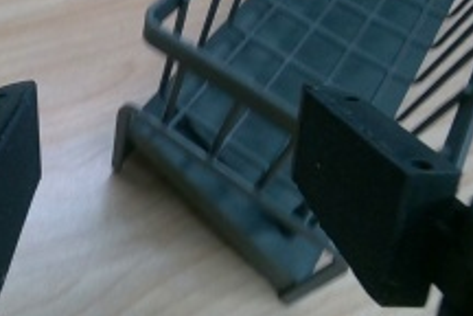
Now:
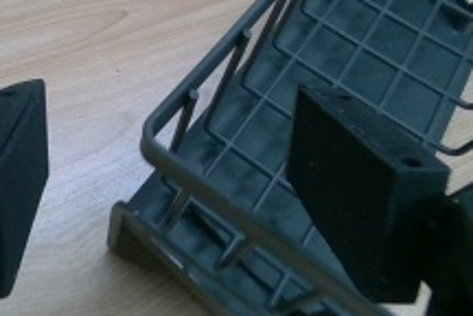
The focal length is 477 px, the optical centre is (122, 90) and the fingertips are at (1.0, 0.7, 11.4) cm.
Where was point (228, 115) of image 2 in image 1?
[217, 50]
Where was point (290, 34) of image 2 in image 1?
out of view
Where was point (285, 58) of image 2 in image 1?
[268, 7]
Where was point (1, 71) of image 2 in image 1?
[17, 26]
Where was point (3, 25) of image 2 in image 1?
out of view
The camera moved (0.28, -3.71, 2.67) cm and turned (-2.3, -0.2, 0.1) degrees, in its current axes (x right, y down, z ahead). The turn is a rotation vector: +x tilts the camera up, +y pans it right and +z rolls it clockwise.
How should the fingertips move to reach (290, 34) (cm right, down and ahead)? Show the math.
Same point in image 1: out of view, so can't triangulate
Depth by eye ~ 25.0 cm
Right of the camera = (x - centre x) * depth / focal length = (290 - 122) * 25.0 / 477 = 8.8 cm
Down from the camera = (y - centre y) * depth / focal length = (34 - 90) * 25.0 / 477 = -2.9 cm
From the fingertips = (right, down, depth) - fingertips = (8.8, -2.9, 25.0) - (1.0, 0.7, 11.4) = (7.8, -3.6, 13.6) cm
Between the fingers? no
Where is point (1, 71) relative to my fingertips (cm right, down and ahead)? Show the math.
Same point in image 1: (17, 26)
Lens distortion: small
Without the rotation = (17, 26) rotated by (2.3, 0.2, -0.1) degrees = (18, 7)
Disparity in y = 7 - 71 = -64 px
Pixels from centre = 7 - 90 = -83 px
Depth = (focal length * move down - pixels from centre * move ahead) / disparity = (477 * (-3.71) - (-83) * 2.67) / (-64) = (-1769.67 - (-221.61)) / (-64) = -1548.06 / (-64) = 24.2 cm
Right of the camera = (x - centre x) * depth / focal length = (1 - 122) * 24.2 / 477 = -6.1 cm
Down from the camera = (y - centre y) * depth / focal length = (71 - 90) * 24.2 / 477 = -1.0 cm
From the fingertips = (right, down, depth) - fingertips = (-6.1, -1.0, 24.2) - (1.0, 0.7, 11.4) = (-7.1, -1.7, 12.8) cm
Between the fingers? no
